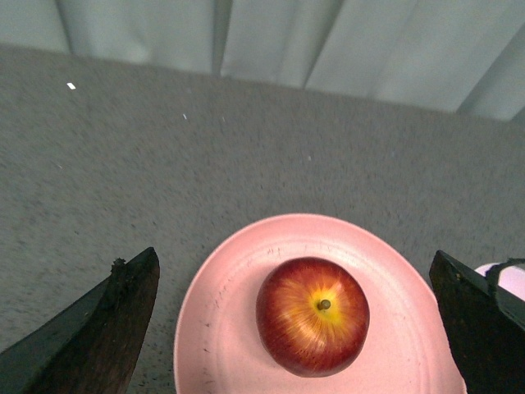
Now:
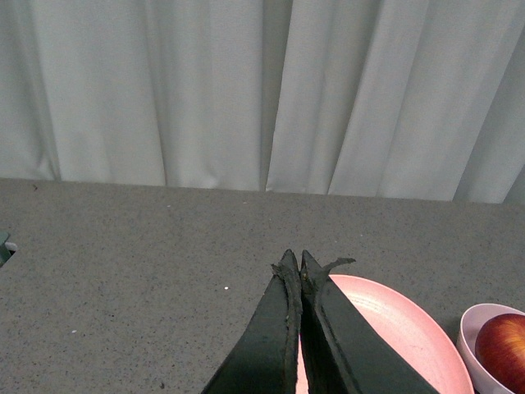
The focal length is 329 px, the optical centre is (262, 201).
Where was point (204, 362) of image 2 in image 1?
hidden
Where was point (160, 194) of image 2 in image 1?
[59, 66]
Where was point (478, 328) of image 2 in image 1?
hidden
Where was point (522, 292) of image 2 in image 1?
[520, 239]
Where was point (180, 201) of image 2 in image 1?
[90, 79]
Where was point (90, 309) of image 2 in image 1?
out of view
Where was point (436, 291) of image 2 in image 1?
[428, 236]
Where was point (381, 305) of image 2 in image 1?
[362, 259]
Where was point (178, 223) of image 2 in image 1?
[84, 115]
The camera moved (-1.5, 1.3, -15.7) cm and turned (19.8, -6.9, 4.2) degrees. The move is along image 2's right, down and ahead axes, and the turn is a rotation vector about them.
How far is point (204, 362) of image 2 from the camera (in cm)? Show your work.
In image 1: hidden, so can't triangulate
Estimated depth ≈ 35.8 cm
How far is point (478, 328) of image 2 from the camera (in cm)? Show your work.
In image 1: hidden, so can't triangulate
Estimated depth ≈ 38.9 cm
